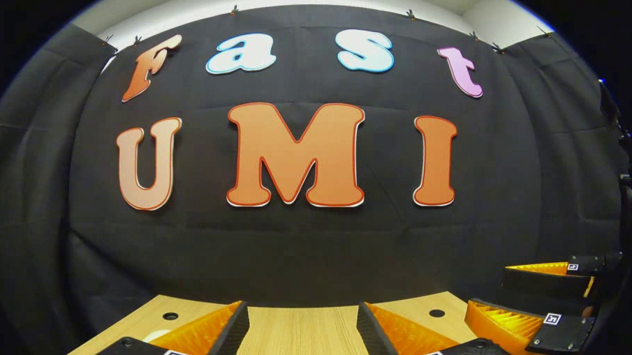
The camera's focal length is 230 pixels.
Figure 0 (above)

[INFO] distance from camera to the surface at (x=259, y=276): 63.1 cm.
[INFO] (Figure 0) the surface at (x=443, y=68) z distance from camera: 63.6 cm.
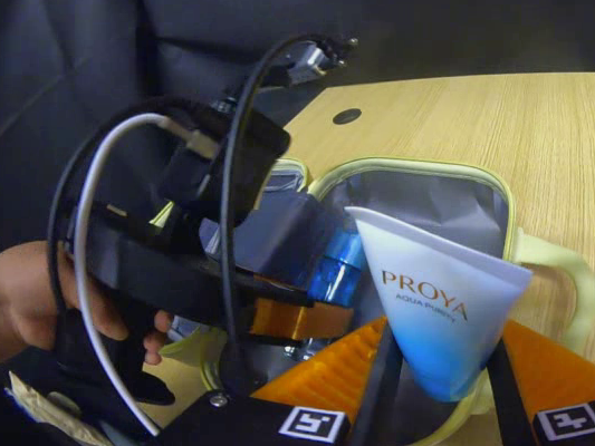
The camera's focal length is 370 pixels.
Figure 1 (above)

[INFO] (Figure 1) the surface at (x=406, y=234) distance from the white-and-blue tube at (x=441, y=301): 2.7 cm.
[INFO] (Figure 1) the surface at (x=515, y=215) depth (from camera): 23.0 cm.
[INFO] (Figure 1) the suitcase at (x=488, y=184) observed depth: 27.1 cm.
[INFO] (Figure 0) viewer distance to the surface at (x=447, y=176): 65.4 cm.
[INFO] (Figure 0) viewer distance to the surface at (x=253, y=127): 60.1 cm.
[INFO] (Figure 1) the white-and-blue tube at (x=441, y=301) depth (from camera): 9.9 cm.
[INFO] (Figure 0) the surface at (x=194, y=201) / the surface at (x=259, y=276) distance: 33.9 cm.
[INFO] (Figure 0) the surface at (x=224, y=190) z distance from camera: 60.5 cm.
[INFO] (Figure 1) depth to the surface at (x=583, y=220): 25.7 cm.
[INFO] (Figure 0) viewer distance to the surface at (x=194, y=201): 59.8 cm.
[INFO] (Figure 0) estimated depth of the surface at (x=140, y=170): 57.8 cm.
